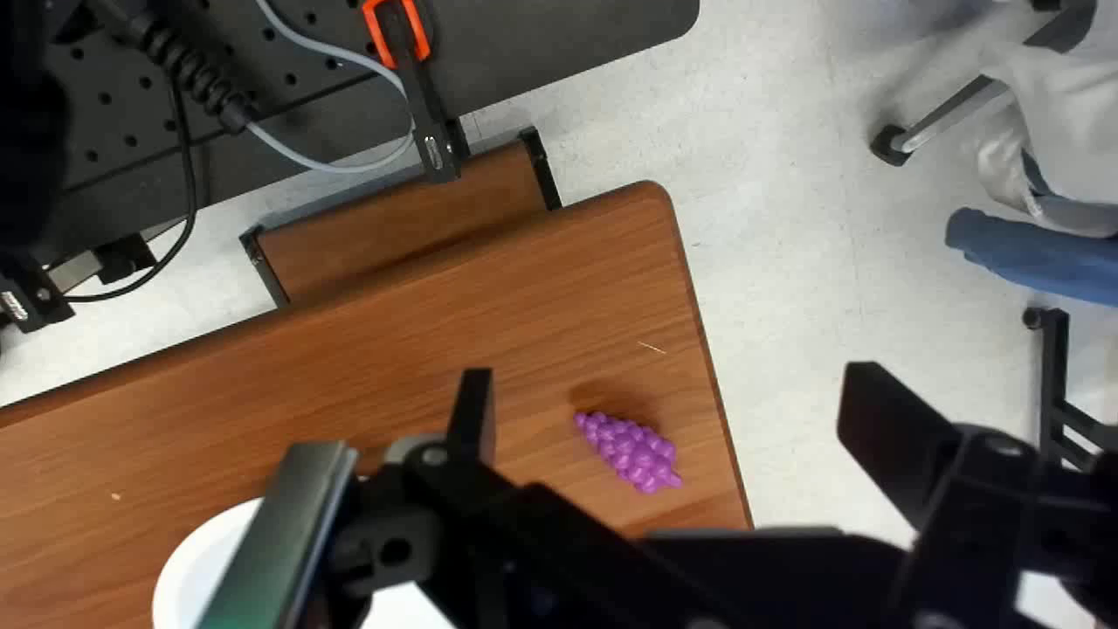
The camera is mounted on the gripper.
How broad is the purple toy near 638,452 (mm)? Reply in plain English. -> The purple toy near 638,452 is approximately 34 mm in width.
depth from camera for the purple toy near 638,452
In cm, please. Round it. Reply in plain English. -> Measured from the camera, the purple toy near 638,452 is 42 cm away.
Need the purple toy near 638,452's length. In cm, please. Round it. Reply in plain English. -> At its longest, the purple toy near 638,452 measures roughly 9 cm.
